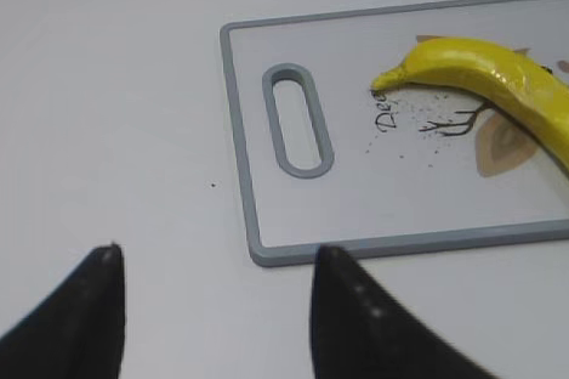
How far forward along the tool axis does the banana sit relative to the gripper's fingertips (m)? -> 0.275 m forward.
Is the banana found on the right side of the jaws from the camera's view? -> yes
